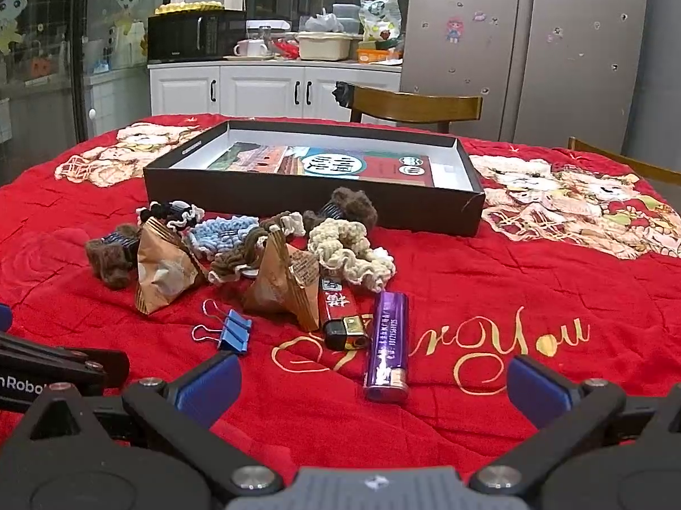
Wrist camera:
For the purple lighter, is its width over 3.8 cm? No
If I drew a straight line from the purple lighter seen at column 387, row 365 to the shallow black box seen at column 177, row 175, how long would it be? 27.5 cm
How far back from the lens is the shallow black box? 35.5 cm
